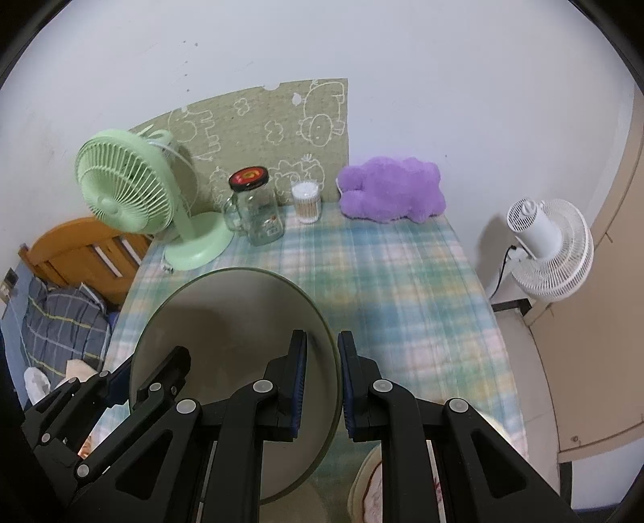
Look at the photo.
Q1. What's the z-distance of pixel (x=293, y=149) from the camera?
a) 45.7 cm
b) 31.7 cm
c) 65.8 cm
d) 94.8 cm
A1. a) 45.7 cm

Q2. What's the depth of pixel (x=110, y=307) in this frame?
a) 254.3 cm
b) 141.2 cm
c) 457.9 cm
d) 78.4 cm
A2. d) 78.4 cm

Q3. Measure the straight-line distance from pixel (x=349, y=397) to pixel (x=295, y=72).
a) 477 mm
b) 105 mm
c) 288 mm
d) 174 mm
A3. a) 477 mm

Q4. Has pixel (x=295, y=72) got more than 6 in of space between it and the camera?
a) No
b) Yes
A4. b) Yes

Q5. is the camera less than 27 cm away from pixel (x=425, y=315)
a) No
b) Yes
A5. a) No

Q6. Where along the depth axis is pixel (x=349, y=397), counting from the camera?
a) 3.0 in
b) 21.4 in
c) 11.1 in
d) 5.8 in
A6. a) 3.0 in

